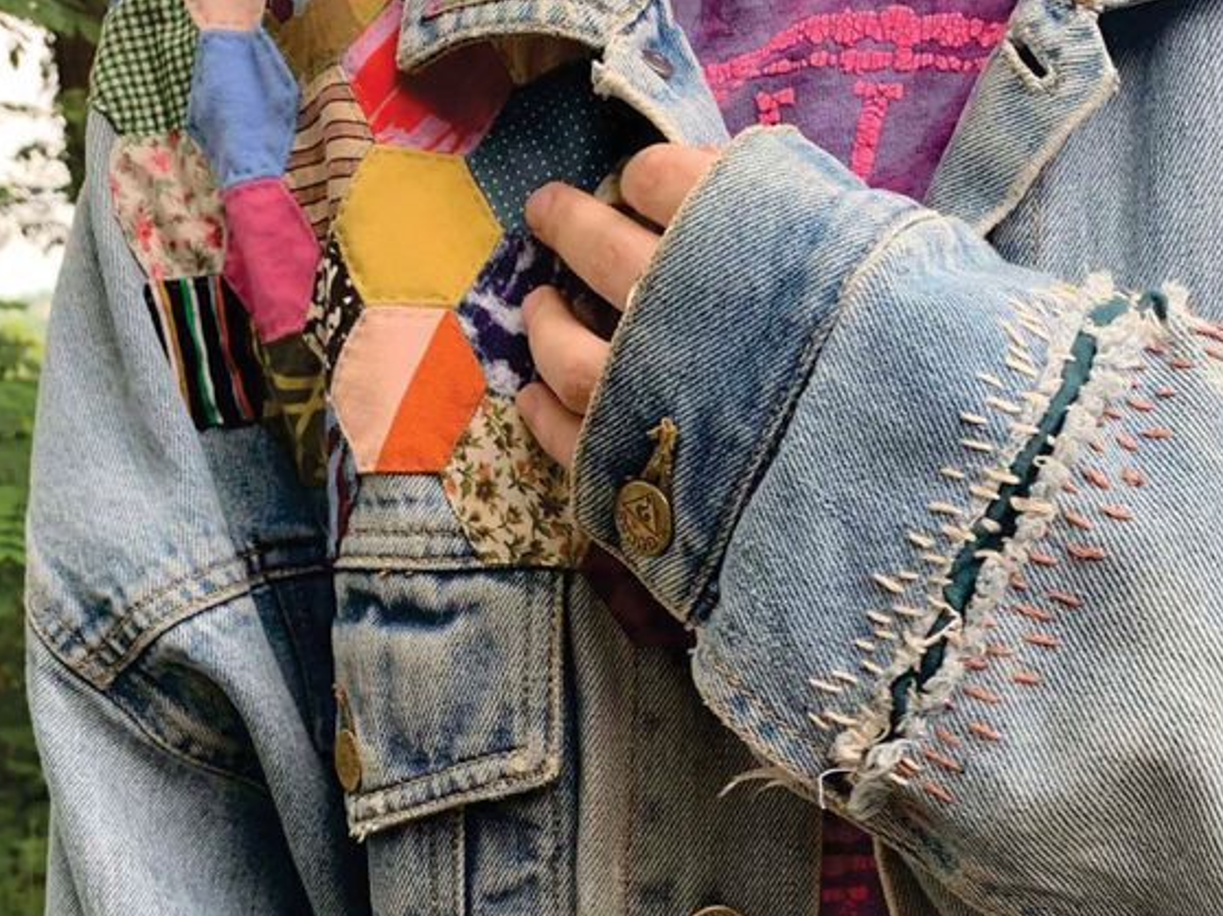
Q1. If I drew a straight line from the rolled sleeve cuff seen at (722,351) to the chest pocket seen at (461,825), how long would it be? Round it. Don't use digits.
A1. sixteen centimetres

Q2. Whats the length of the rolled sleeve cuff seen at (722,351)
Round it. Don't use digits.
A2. eleven centimetres

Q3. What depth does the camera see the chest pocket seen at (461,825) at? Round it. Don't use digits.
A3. seventy-nine centimetres

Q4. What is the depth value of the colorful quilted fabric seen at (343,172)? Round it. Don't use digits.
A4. eighty-one centimetres

